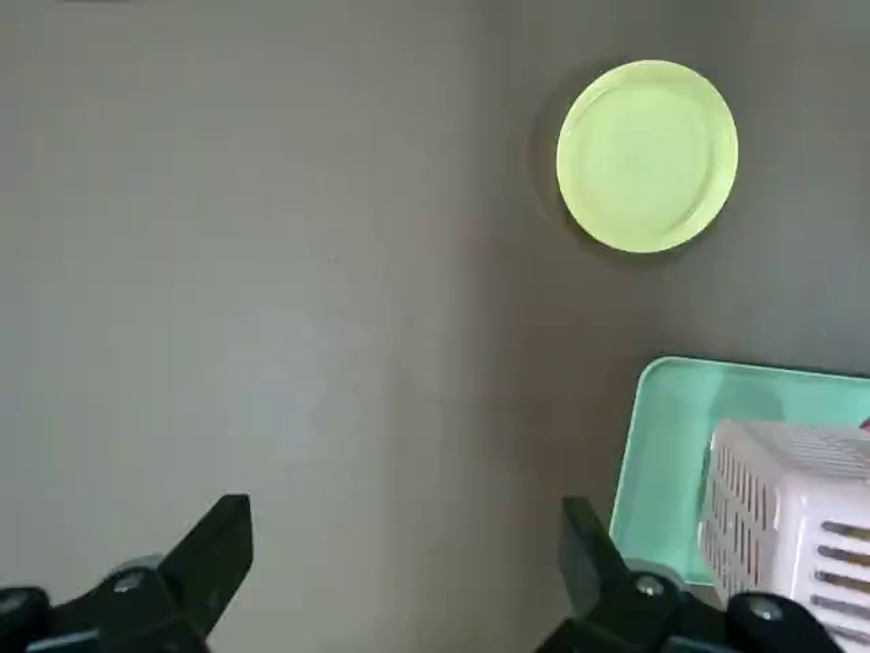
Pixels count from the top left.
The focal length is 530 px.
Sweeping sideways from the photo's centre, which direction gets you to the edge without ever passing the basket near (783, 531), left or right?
left
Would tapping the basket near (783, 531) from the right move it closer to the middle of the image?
yes
